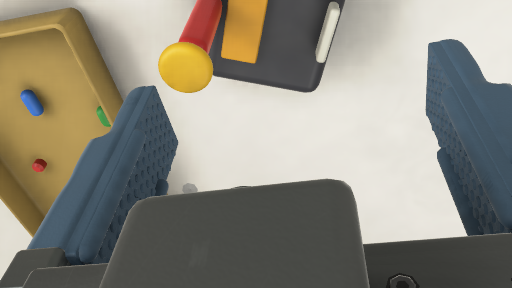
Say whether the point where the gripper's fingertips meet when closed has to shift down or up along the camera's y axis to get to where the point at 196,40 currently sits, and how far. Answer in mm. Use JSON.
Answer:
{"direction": "up", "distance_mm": 26}

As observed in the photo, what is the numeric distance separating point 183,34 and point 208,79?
0.025 meters

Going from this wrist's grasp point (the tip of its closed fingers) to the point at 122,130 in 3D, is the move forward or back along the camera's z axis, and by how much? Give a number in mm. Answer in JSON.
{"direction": "back", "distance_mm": 21}

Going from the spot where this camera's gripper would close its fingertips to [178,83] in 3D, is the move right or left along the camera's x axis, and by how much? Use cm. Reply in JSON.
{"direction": "left", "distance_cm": 4.4}

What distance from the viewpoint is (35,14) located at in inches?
10.91

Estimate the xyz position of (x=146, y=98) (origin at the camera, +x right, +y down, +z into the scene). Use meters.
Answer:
(-0.038, -0.016, 0.150)

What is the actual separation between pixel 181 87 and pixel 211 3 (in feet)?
0.190

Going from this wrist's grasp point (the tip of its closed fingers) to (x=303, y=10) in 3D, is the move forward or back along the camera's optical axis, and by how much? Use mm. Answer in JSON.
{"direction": "forward", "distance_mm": 64}

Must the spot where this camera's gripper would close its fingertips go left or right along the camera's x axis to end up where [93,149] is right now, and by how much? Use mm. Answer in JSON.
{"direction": "left", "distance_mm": 62}

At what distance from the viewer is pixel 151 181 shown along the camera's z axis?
0.144m

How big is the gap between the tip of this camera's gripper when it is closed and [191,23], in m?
0.064

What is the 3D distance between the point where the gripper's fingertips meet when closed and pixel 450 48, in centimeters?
5.5

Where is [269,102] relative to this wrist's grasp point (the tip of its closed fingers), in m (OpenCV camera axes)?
(-0.003, -0.013, 0.156)

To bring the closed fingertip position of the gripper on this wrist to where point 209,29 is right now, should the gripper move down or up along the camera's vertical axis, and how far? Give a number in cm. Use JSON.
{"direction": "up", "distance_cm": 3.4}

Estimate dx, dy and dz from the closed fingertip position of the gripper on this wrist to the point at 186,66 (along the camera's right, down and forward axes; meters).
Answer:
(-0.040, -0.013, 0.012)

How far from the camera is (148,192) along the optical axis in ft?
0.462

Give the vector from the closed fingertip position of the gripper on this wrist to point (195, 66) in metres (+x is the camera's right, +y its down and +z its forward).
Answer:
(-0.036, -0.013, 0.011)

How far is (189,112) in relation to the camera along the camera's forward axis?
323 millimetres

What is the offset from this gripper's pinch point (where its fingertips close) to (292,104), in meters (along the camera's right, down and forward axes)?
(0.014, -0.012, 0.156)
